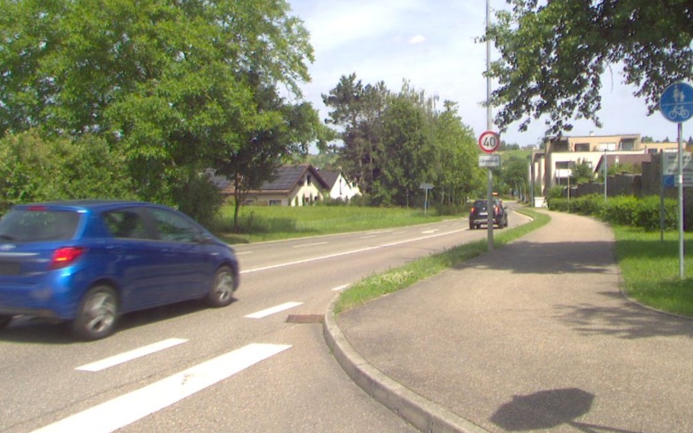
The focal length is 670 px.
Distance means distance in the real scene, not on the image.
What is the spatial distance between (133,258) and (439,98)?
222 ft

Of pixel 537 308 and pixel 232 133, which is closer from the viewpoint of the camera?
pixel 537 308

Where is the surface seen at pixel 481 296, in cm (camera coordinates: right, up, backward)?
(193, -110, -944)

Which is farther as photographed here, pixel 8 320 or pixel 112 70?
pixel 112 70

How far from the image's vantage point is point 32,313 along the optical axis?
21.9 feet

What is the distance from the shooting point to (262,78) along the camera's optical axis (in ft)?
88.5

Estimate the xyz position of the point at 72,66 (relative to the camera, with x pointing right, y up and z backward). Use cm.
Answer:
(-900, 476, -2222)

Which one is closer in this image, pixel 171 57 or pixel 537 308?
pixel 537 308

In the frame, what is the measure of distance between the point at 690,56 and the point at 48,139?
2003cm

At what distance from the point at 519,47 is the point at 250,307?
637 cm

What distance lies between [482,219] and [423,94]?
38.1 meters

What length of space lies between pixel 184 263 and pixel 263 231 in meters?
21.9

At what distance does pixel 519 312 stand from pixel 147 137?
1637cm

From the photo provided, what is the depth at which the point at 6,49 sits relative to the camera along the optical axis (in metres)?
21.3

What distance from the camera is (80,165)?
1993 centimetres

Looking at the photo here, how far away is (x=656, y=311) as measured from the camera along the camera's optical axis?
732cm

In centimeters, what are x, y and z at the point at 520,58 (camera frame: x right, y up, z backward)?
(311, 271, -1166)

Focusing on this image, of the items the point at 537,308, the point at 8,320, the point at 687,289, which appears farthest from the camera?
the point at 687,289

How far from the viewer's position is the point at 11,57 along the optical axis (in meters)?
21.5

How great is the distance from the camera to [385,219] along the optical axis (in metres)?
48.1

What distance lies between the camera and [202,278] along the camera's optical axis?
30.2 feet

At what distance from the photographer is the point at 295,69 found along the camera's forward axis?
88.6 ft

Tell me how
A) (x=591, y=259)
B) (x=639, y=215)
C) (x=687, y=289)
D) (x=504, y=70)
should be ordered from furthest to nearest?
(x=639, y=215) > (x=591, y=259) > (x=504, y=70) > (x=687, y=289)
